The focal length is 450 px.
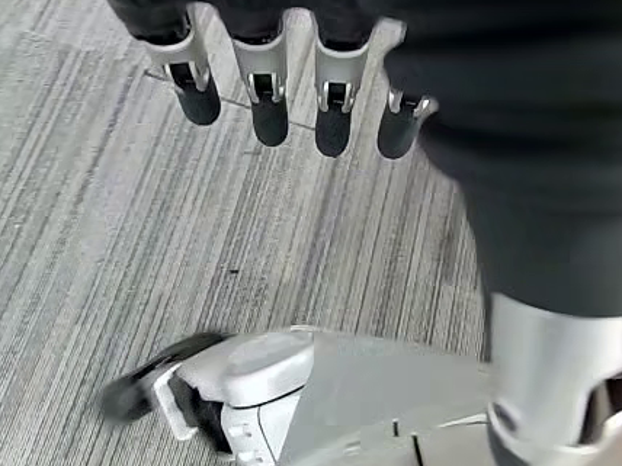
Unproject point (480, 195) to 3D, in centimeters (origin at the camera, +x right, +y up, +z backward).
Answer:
(2.3, 0.5, -6.2)

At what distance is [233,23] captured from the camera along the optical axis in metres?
0.138

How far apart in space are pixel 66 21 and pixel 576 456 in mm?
862

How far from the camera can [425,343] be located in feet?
2.184

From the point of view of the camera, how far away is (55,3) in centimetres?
73.5

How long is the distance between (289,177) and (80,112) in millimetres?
322

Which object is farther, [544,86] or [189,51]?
[189,51]

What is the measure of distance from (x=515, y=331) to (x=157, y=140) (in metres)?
0.689

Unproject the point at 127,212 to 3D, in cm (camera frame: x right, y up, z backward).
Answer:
(-26.0, 2.8, -64.0)

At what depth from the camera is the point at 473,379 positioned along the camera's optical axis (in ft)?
0.512

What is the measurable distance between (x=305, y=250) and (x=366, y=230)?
105mm

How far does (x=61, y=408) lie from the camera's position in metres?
0.544

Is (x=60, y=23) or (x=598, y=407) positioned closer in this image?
(x=598, y=407)

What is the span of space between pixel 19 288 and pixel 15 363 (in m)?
0.096

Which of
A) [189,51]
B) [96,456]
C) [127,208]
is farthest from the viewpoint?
[127,208]

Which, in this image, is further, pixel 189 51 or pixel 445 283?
pixel 445 283

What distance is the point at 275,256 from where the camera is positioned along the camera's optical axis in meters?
0.663

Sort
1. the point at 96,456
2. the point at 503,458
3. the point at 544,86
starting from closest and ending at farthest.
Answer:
1. the point at 544,86
2. the point at 503,458
3. the point at 96,456

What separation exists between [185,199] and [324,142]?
0.504 m

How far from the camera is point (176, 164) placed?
68.0 centimetres

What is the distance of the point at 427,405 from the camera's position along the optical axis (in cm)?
15.1

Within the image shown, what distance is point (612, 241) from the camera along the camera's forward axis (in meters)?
0.054

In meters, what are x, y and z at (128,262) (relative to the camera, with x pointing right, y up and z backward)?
(-0.251, -0.040, -0.617)
